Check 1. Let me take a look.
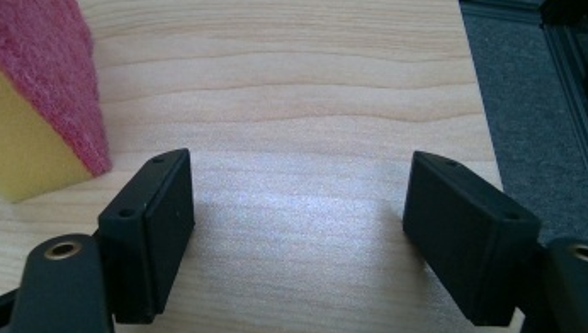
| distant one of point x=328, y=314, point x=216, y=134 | point x=216, y=134 |
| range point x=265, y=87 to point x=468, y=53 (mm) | 79 |
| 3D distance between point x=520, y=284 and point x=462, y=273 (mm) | 9 |
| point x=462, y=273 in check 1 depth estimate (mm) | 74 |
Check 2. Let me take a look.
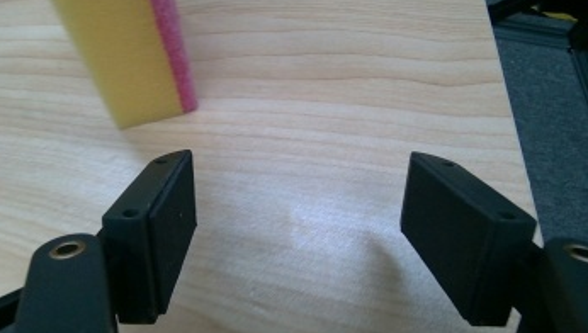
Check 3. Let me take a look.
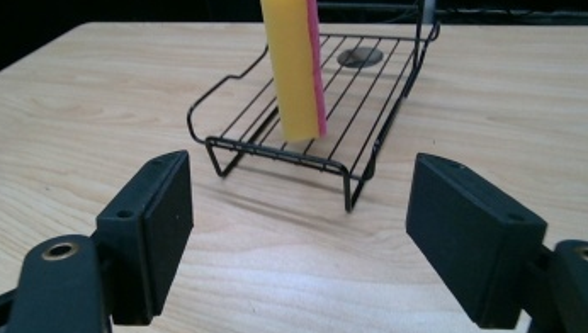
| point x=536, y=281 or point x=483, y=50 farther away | point x=483, y=50 |
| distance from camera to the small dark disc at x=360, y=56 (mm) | 411 |
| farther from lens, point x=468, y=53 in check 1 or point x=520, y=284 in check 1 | point x=468, y=53 in check 1 |
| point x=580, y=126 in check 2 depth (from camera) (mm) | 995 |
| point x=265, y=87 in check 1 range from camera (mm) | 131 |
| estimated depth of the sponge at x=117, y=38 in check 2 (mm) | 104 |
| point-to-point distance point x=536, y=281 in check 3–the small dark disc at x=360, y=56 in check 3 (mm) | 372 |
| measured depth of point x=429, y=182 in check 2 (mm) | 86 |
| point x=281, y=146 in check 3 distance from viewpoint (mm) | 313 |
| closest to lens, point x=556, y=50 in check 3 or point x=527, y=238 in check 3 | point x=527, y=238 in check 3 |
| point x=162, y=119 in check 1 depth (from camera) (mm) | 121 |
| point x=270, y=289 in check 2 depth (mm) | 109 |
